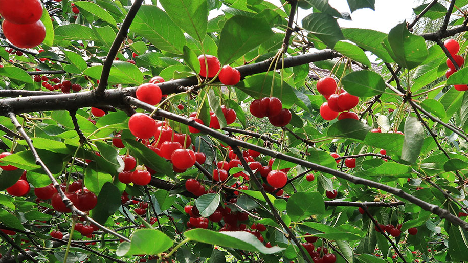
Can you estimate how long the cherry on stalk at (x=24, y=34) is? 2.2 cm.
How far away does the cluster of cherries at (x=21, y=18) sit from the point where this was shot? Approximately 19.5 cm.
Determine the distance from the red cherry at (x=19, y=6) to the cherry on stalk at (x=24, y=34). Best guess: 1.5 cm.
